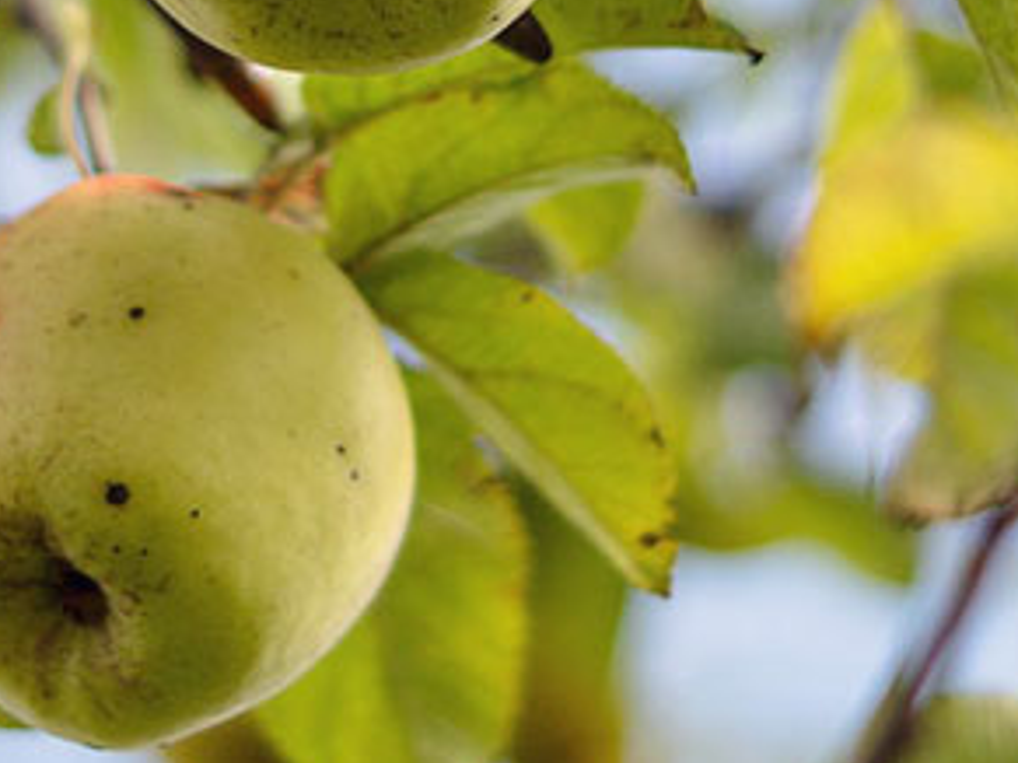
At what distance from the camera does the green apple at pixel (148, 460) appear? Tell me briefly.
44.7 centimetres.

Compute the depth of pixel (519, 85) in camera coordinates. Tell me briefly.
Roughly 52.5 centimetres from the viewpoint.

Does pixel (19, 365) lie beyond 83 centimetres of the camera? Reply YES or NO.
NO

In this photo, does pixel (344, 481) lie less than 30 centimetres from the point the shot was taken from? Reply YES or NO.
NO

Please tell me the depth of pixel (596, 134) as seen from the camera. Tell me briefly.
Approximately 52.3 centimetres.

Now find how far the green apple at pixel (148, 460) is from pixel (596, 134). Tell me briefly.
Straight line: 10.6 centimetres.

